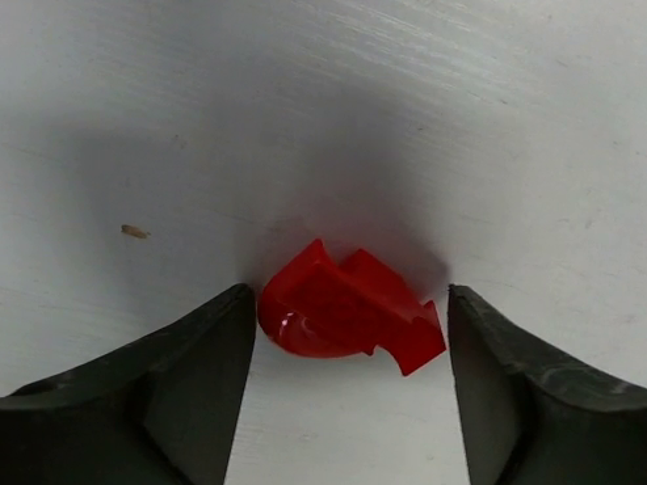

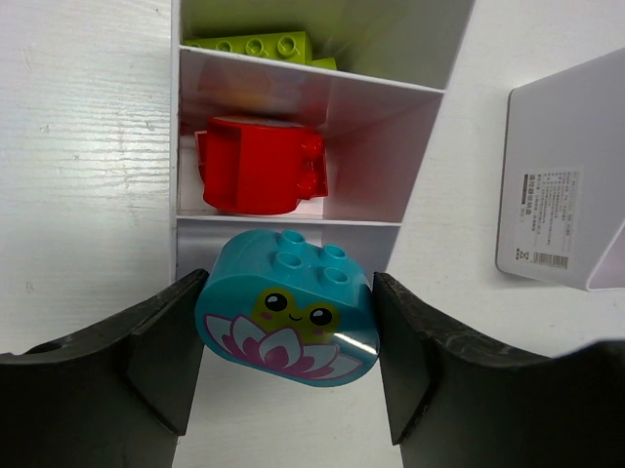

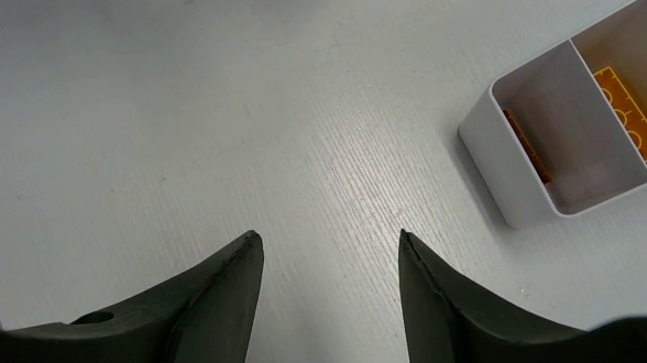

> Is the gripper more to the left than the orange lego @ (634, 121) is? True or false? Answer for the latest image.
True.
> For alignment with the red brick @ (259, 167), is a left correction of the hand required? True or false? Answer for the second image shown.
True.
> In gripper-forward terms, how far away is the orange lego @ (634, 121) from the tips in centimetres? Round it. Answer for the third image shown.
12 centimetres.
